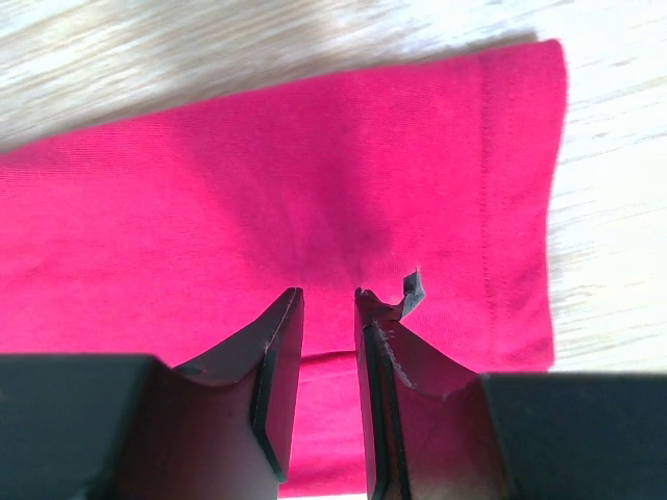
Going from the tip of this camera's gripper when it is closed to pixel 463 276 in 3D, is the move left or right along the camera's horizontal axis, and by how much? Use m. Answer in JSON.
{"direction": "right", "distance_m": 0.046}

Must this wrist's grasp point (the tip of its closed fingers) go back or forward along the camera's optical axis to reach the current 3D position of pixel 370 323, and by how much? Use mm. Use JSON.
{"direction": "back", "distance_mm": 41}

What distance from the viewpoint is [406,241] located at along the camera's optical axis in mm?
133

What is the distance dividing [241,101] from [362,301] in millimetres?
73

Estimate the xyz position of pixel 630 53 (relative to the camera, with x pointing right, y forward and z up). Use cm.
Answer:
(8.6, 11.8, 5.7)

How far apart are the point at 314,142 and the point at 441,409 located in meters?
0.09

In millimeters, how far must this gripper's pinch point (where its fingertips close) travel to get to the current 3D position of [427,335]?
41

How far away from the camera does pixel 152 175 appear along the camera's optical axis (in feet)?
0.45

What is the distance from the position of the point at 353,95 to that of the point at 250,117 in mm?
34

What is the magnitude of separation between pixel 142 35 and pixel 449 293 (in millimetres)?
125

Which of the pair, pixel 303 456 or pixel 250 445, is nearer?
pixel 250 445

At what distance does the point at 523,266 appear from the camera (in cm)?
13.6

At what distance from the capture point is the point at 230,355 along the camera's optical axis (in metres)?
0.08

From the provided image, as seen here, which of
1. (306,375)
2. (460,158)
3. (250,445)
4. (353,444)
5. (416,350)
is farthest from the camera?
(353,444)

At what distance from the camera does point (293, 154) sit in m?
0.12

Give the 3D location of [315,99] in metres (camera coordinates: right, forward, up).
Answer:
(-0.006, 0.115, 0.042)

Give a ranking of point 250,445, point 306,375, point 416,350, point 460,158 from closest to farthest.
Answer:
point 250,445
point 416,350
point 460,158
point 306,375

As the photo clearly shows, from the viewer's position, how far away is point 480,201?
0.406 ft

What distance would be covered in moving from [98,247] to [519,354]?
0.17 m

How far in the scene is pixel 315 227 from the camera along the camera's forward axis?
0.13 m

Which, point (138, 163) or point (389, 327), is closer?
point (389, 327)

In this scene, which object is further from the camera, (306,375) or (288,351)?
(306,375)

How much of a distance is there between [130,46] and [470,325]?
0.467 ft

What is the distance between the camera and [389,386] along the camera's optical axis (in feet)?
0.21

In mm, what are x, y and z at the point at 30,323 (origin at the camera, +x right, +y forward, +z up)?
(-130, 173, -32)

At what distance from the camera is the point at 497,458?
3.2 centimetres

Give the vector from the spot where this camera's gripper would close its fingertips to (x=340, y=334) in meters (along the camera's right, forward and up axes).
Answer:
(0.005, 0.018, -0.017)
